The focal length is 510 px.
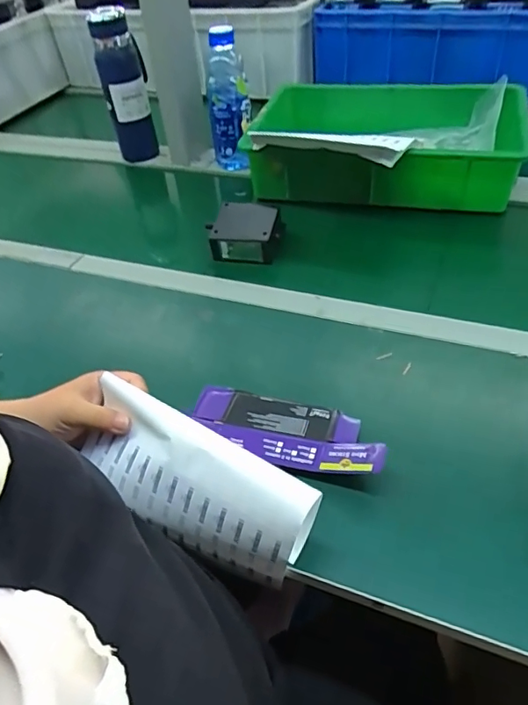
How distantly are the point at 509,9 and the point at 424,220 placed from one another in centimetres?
49.8

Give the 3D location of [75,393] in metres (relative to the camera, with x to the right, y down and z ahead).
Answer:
(-0.166, 0.037, 0.442)

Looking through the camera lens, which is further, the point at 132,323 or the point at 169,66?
the point at 169,66

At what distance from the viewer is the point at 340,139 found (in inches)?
27.14

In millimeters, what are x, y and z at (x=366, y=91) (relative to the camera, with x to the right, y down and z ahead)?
(175, -444, 889)

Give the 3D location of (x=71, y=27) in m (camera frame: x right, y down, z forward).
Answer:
(-0.468, -0.787, 1.265)

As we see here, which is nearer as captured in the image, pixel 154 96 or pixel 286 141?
pixel 286 141

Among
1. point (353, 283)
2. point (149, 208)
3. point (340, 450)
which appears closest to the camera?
point (340, 450)

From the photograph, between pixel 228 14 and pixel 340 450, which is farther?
pixel 228 14

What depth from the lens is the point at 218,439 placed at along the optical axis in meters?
0.395

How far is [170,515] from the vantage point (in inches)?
16.00

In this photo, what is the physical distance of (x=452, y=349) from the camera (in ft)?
1.848

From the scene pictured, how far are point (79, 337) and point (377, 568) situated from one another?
1.851 feet

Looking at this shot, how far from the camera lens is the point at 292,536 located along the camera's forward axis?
1.161 ft

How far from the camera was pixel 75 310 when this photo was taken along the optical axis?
2.456 ft

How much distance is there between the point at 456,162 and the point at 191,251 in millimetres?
584

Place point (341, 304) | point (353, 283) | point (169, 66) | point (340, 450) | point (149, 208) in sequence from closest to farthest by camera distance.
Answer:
1. point (340, 450)
2. point (341, 304)
3. point (353, 283)
4. point (169, 66)
5. point (149, 208)

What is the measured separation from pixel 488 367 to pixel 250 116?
600 millimetres

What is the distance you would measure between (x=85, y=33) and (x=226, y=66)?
655 mm

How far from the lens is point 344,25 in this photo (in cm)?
107.9

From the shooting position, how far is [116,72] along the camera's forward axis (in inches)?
34.47

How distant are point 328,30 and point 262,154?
505mm

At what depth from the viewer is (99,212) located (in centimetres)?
112.1
